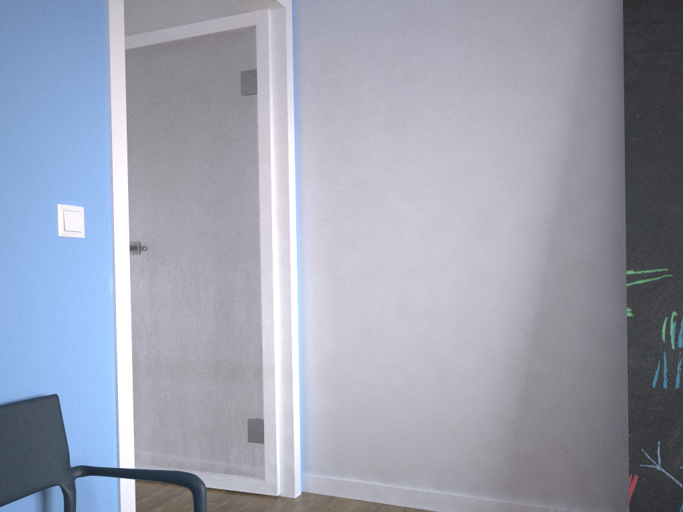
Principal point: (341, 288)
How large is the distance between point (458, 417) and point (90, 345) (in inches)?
55.0

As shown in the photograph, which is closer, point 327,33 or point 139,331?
point 327,33

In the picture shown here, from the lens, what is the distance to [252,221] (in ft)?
8.34

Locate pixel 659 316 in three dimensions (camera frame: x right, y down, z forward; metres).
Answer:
(1.01, 0.09, 1.88)

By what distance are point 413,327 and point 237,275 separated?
80 centimetres

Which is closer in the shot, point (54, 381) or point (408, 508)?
point (54, 381)

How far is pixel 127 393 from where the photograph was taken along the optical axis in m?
1.64

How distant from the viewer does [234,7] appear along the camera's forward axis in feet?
8.83

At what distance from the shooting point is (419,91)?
7.70 feet

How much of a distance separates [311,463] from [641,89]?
1.92 metres

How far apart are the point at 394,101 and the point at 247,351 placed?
4.00 ft

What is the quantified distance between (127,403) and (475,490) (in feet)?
4.50

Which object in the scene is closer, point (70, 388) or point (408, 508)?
point (70, 388)

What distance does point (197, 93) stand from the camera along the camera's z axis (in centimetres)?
263

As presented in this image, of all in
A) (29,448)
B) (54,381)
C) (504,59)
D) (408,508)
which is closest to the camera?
(29,448)

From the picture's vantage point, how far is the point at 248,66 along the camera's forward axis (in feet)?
8.31

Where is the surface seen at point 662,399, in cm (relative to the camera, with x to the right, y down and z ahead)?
(101, 35, 186)

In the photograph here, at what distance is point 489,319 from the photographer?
2252mm

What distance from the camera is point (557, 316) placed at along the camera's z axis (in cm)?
215

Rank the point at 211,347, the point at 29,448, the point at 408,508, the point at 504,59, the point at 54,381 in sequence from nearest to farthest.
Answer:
the point at 29,448 → the point at 54,381 → the point at 504,59 → the point at 408,508 → the point at 211,347

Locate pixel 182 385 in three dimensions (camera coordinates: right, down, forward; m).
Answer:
(-0.72, 0.44, 2.69)

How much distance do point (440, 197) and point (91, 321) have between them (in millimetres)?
1374

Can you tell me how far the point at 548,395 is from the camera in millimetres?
2169
